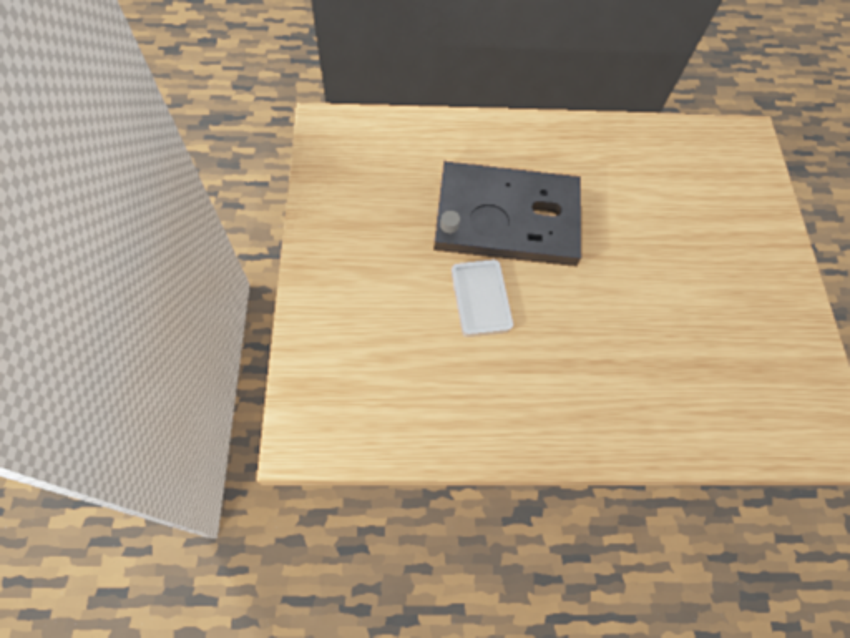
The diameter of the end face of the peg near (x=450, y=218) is 2.4 cm.
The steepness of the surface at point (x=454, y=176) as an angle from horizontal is 0°.
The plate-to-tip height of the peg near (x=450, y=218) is 1.6 cm.
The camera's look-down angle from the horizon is 65°.
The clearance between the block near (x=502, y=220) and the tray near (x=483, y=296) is 1.1 cm.
